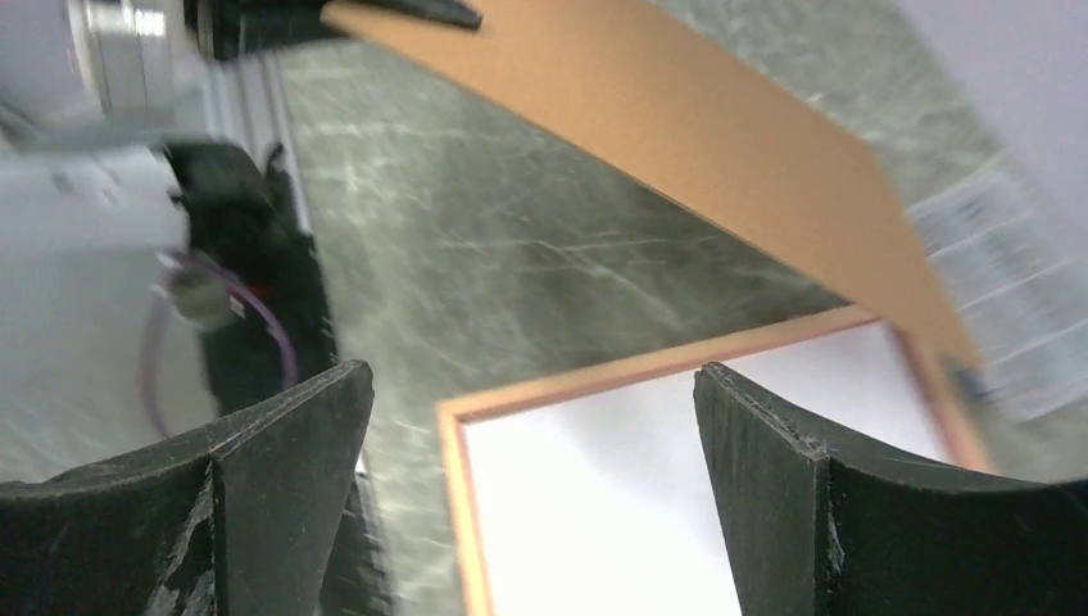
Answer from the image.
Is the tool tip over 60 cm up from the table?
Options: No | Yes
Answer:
No
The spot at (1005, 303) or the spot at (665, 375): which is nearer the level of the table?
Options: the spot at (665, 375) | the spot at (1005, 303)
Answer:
the spot at (665, 375)
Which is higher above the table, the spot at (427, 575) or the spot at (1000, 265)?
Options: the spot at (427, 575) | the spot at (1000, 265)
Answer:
the spot at (1000, 265)
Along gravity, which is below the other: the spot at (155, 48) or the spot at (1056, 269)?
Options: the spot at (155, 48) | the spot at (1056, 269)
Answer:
the spot at (1056, 269)
